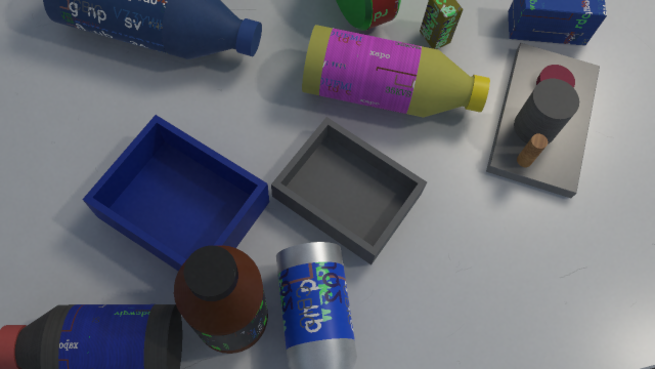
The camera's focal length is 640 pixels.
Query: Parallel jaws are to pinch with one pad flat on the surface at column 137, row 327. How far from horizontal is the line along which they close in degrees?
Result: 73 degrees
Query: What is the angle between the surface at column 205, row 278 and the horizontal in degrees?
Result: 0 degrees
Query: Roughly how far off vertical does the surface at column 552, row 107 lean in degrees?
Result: 90 degrees
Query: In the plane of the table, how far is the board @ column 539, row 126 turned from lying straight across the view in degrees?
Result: 72 degrees
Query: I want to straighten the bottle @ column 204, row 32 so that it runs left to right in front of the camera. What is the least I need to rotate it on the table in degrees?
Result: 16 degrees
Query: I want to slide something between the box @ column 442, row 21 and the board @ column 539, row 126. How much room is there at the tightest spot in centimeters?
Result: 6.1 centimetres
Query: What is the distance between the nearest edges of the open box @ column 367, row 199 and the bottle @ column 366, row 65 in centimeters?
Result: 2.1 centimetres
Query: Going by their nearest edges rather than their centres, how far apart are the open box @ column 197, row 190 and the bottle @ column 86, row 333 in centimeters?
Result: 2.3 centimetres
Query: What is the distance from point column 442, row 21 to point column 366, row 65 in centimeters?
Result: 8.9 centimetres
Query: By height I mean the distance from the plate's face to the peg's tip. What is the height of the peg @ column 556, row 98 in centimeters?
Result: 4.8 centimetres
